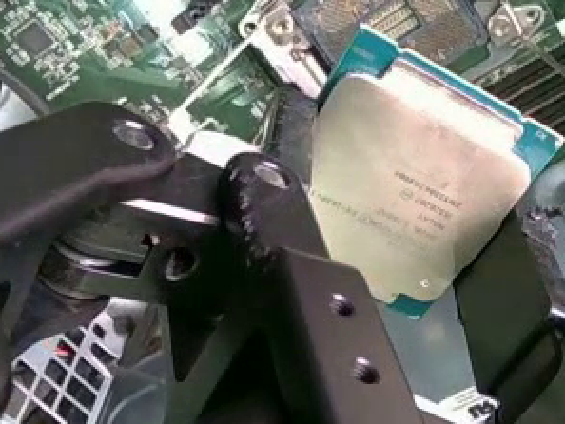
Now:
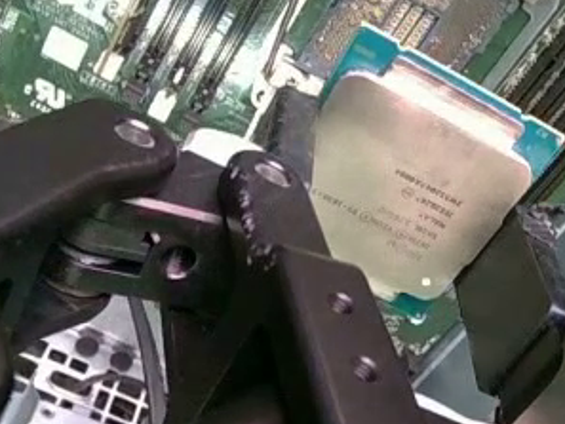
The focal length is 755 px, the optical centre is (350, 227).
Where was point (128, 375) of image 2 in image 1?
hidden
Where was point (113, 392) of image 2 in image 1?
out of view
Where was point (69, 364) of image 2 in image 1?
out of view
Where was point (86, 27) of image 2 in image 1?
out of view
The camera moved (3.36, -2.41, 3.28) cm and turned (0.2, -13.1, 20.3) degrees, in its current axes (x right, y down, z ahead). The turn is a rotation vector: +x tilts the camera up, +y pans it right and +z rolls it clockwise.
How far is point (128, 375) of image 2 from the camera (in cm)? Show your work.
In image 1: hidden, so can't triangulate
Estimated depth ≈ 34.0 cm
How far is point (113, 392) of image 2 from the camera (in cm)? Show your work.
In image 1: out of view, so can't triangulate
Estimated depth ≈ 33.7 cm
